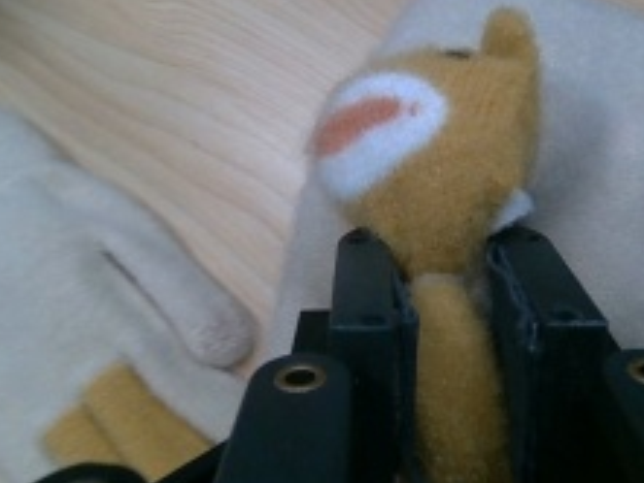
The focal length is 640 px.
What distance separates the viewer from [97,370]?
0.21 metres

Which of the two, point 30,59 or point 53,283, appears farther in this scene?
point 30,59

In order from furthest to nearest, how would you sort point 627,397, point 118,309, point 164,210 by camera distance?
1. point 164,210
2. point 118,309
3. point 627,397

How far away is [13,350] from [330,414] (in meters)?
0.19

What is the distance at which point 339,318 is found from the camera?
0.249ft

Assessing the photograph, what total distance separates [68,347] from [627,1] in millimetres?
283

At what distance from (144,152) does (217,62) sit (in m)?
0.06

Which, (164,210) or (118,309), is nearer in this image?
(118,309)

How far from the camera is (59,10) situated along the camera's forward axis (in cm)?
32.2

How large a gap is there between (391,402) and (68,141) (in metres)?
0.24

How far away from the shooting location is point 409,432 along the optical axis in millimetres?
84

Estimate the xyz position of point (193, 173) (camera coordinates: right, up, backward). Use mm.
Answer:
(-51, 28, -264)

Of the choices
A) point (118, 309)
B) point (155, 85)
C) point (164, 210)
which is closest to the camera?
point (118, 309)

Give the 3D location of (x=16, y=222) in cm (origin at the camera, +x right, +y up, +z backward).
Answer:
(-10.8, 0.7, -23.6)

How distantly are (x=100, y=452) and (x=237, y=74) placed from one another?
169 millimetres

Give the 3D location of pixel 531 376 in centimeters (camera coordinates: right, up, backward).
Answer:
(2.5, -1.6, -7.2)

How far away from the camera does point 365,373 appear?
7.5 cm

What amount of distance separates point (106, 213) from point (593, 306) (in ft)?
0.68

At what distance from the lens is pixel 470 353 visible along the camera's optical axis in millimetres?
85

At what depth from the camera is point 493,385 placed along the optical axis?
0.278 feet

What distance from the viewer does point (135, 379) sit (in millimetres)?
207

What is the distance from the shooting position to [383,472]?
0.08m
